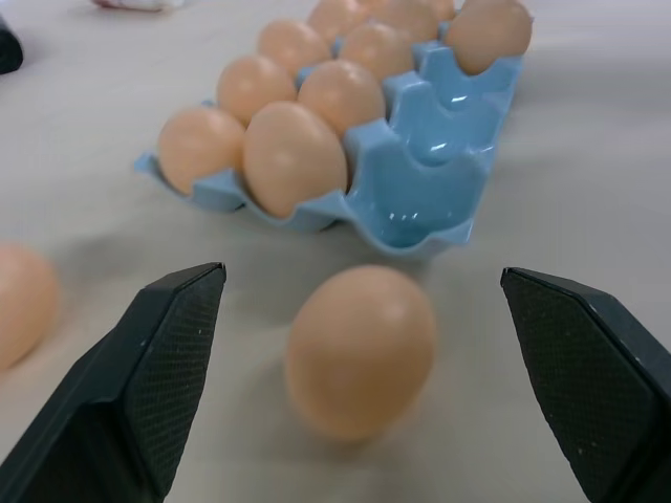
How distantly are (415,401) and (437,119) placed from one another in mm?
142

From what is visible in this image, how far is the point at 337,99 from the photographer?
188mm

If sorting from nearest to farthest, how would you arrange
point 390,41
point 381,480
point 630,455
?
point 630,455 < point 381,480 < point 390,41

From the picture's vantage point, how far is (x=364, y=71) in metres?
0.195

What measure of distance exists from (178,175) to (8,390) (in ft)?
0.323

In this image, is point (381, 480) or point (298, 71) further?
point (298, 71)

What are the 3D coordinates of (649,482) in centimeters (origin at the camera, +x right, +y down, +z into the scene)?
(4.6, 3.4, 6.0)

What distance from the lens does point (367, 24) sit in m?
0.229

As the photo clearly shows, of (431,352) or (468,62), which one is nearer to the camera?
(431,352)

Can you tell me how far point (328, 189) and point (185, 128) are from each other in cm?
6.7

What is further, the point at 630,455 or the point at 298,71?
the point at 298,71

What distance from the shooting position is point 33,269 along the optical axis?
139mm

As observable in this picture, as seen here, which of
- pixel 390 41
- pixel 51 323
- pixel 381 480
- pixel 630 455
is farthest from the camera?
pixel 390 41

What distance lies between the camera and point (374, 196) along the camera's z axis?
168 millimetres

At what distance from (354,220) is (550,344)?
83 mm

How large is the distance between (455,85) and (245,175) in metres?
0.137

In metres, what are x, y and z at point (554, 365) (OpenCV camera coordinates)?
(0.043, 0.022, 0.080)

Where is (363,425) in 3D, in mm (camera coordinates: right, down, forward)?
(7, 45, 107)

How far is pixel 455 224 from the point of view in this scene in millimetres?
161

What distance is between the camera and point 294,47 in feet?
0.770

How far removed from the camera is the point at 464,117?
0.667 feet

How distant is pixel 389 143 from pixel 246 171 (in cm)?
6.0

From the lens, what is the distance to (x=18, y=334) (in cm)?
13.8
